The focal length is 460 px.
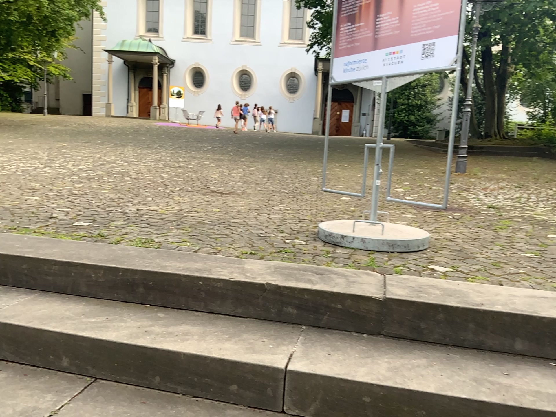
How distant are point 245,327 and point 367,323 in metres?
0.44

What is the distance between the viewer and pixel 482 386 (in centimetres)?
134

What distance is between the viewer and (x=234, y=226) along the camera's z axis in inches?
122

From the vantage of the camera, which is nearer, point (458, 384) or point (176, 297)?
point (458, 384)

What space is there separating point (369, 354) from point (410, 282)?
1.27 ft

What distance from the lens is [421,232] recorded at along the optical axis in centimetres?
263

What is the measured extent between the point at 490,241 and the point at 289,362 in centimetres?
206

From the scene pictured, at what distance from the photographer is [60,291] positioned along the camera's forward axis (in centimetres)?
194

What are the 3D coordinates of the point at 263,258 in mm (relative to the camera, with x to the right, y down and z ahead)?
(-51, 237, 2215)

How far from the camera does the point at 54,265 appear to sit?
1.98 metres

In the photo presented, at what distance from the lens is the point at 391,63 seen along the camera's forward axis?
8.40 ft

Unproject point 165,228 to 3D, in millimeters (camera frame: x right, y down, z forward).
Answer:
(-676, 121, 2896)

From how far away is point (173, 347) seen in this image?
151 centimetres

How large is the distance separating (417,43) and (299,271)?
141 centimetres

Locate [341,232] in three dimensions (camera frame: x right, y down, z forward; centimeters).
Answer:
(37, 13, 256)

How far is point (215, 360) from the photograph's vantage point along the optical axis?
57.2 inches

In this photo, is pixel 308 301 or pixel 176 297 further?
pixel 176 297

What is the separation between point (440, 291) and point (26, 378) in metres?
1.48

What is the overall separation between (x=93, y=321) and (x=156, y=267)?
1.10ft

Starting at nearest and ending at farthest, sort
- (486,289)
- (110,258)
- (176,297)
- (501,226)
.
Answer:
(486,289) → (176,297) → (110,258) → (501,226)

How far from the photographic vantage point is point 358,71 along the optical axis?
2.71 m

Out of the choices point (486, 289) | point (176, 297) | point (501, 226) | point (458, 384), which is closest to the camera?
point (458, 384)
